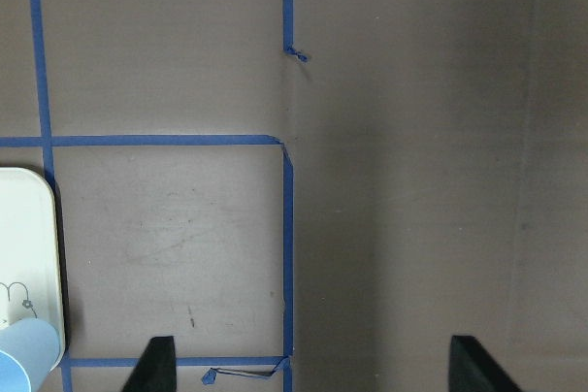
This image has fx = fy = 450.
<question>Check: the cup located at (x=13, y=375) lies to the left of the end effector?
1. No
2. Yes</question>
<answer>2</answer>
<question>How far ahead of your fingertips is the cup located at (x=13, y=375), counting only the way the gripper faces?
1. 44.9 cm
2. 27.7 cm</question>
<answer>2</answer>
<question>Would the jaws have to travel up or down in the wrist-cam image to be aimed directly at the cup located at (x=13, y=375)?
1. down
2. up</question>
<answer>1</answer>
